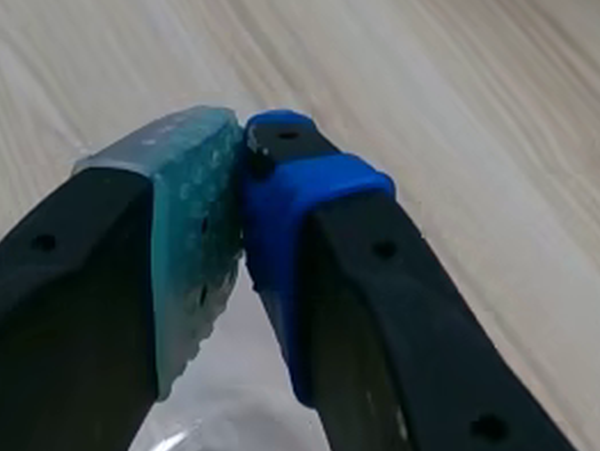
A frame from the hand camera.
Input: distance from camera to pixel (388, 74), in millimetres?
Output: 383 mm
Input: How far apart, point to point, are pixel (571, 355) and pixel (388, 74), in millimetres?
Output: 139 mm
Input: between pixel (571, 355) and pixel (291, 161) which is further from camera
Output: Pixel (571, 355)
